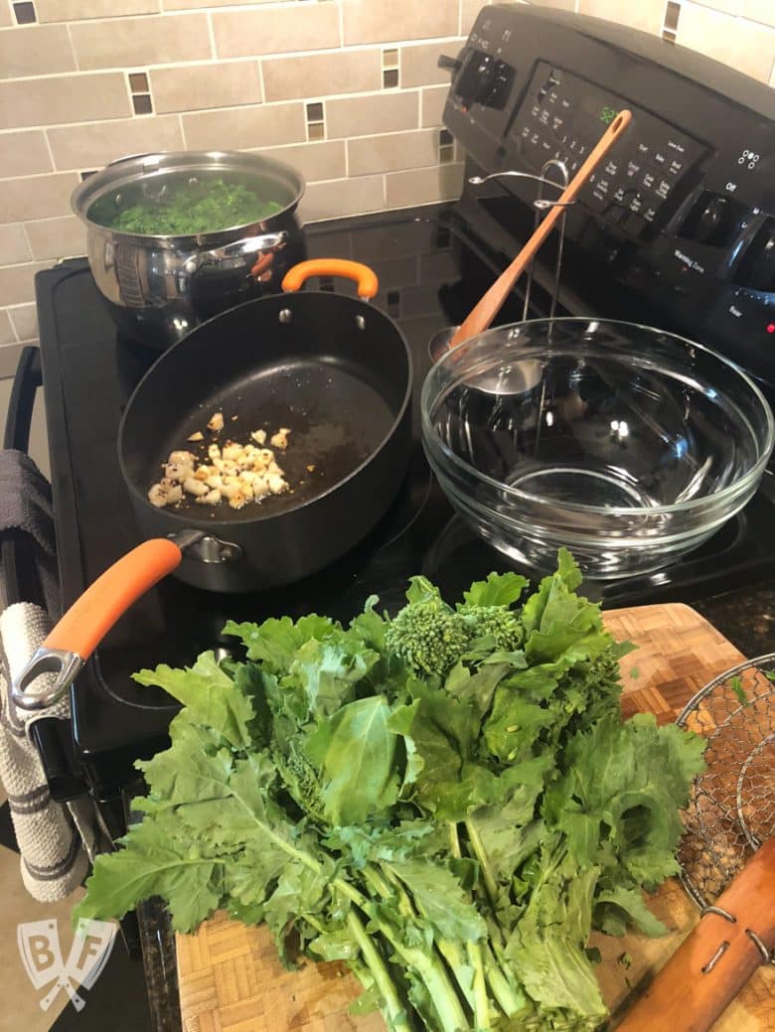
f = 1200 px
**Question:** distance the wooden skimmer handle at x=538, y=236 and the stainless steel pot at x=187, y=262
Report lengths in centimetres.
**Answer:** about 35.4 cm

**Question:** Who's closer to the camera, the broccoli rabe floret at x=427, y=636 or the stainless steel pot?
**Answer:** the broccoli rabe floret

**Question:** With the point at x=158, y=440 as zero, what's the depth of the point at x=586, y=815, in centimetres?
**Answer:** about -34.9 cm

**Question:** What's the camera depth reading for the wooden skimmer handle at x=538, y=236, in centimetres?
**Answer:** about 117.9 cm

